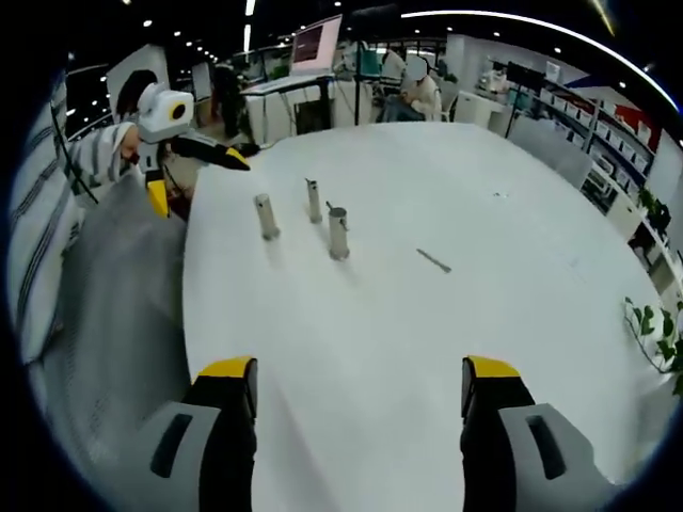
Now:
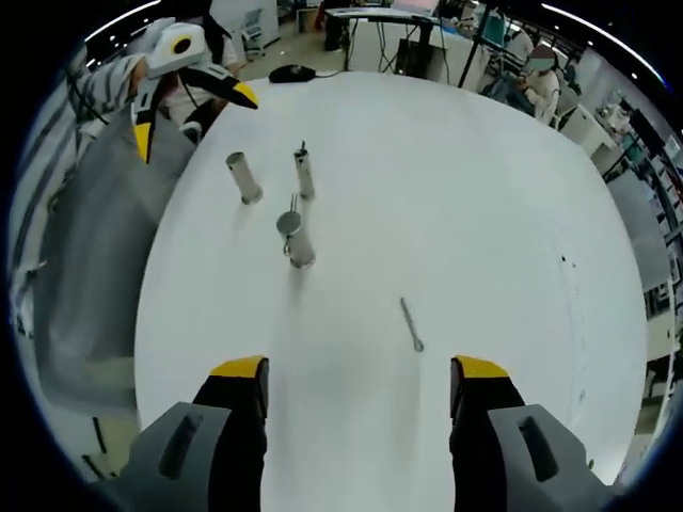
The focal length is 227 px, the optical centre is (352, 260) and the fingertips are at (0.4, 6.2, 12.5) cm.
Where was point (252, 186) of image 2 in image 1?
[272, 224]
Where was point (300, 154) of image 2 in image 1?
[313, 182]
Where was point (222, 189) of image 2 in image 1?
[238, 240]
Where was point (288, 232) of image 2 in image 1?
[340, 216]
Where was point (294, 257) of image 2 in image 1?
[335, 252]
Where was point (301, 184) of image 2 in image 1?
[312, 209]
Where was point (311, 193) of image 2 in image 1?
[318, 217]
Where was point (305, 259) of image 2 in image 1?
[343, 254]
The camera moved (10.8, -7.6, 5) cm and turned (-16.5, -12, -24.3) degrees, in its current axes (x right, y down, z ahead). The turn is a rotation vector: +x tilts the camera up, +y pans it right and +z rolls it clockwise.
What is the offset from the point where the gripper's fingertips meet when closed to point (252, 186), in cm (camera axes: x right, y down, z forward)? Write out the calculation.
Same point in image 1: (272, 224)
Lens distortion: too large to triangulate
Depth ≈ 22.0 cm
Right of the camera ≈ -10.9 cm
Down from the camera ≈ -8.1 cm
From the fingertips = (right, down, depth) - fingertips = (-10.9, -8.1, 22.0) - (0.4, 6.2, 12.5) = (-11.3, -14.3, 9.5) cm
Between the fingers? no
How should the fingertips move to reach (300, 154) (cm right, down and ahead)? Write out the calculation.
Same point in image 1: (313, 182)
Lens distortion: small
With the camera's turn undone = (313, 182) rotated by (16.5, 12, 24.3) degrees = (414, 99)
Shift in x = 414 - 300 = 114 px
Pixels from centre = 414 - 352 = 62 px
Depth = (focal length · move right - pixels from centre · move ahead) / shift = (227 · 10.8 - 62 · 5) / 114 = (2451.6 - 310) / 114 = 2141.6 / 114 = 18.8 cm
Right of the camera ≈ -4.8 cm
Down from the camera ≈ -9.8 cm
From the fingertips = (right, down, depth) - fingertips = (-4.8, -9.8, 18.8) - (0.4, 6.2, 12.5) = (-5.2, -16.0, 6.3) cm
Between the fingers? no
